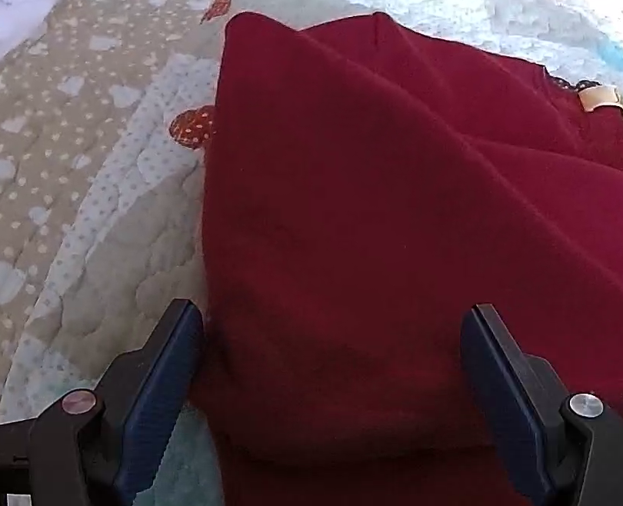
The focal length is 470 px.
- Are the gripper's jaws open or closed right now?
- The gripper is open.
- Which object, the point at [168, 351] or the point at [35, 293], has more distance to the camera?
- The point at [35, 293].
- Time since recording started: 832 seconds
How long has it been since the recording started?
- 832 seconds
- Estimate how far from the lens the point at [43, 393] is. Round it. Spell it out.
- Twelve centimetres.
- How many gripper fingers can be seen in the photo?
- Two gripper fingers can be seen.
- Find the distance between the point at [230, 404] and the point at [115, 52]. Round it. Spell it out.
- Eighteen centimetres.
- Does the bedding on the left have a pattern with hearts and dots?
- Yes, it has hearts and dots on it.
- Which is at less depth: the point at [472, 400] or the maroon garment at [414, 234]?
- The point at [472, 400].
